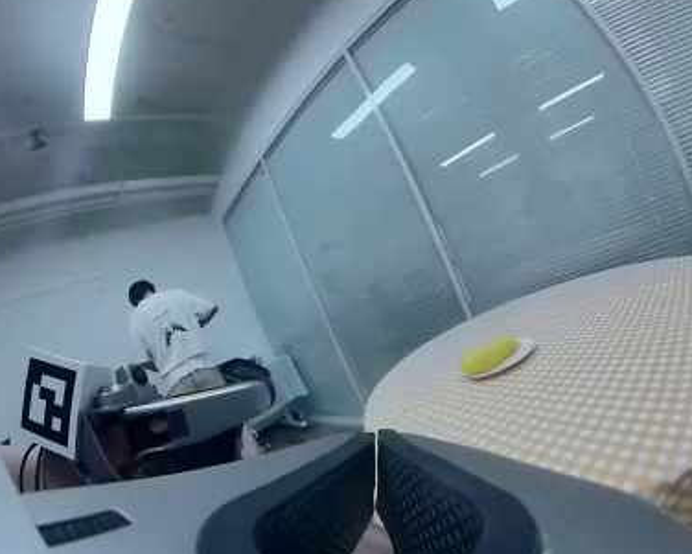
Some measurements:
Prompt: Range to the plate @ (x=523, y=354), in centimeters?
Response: 48.4 cm

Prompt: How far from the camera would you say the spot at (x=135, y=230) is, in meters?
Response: 2.571 m

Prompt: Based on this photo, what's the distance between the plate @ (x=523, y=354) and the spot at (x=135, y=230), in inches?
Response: 132.3 in

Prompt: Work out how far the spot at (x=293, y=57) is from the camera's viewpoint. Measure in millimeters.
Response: 1675 mm

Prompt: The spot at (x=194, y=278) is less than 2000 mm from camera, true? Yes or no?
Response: no

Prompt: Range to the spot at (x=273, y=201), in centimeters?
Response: 219.4 cm

